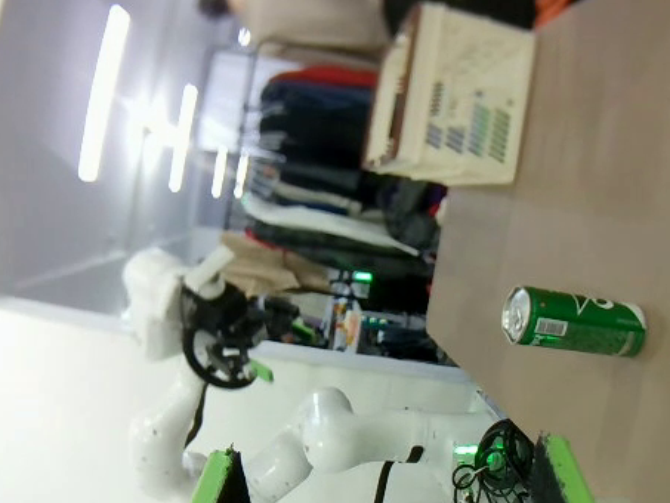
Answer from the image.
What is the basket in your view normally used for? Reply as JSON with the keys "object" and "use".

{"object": "basket", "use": "holding, storing or carrying items"}

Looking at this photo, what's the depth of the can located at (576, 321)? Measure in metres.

0.42 m

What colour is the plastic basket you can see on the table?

The basket is a cream or off-white colour.

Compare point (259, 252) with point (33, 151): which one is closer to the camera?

Point (259, 252)

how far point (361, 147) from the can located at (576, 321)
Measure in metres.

1.68 m

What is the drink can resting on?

The drink can is resting on the table.

